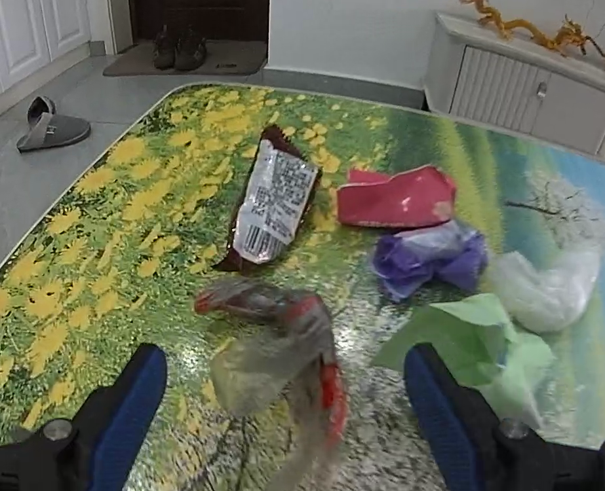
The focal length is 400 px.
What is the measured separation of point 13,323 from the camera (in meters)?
0.18

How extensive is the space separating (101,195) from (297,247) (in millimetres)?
149

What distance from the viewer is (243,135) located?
329 millimetres

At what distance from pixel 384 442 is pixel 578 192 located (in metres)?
0.30

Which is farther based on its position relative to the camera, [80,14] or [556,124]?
[80,14]

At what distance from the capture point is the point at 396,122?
0.36 meters

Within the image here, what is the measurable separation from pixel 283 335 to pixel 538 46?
1338 millimetres

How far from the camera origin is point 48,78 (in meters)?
1.58

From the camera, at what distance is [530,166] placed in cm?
32.7

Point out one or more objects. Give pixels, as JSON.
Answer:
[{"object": "clear red-edged wrapper", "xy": [286, 363]}]

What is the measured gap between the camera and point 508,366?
0.15 m

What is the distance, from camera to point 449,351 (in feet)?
0.47

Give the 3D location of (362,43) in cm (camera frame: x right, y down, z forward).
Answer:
(22.2, -72.6, 131.1)

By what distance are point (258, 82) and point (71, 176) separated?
83.2 cm

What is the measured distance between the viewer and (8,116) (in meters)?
1.34

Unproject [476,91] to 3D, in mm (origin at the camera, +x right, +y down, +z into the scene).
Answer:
(523, -456, 1059)

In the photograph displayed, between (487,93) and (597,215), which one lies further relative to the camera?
(487,93)

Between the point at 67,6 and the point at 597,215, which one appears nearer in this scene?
the point at 597,215
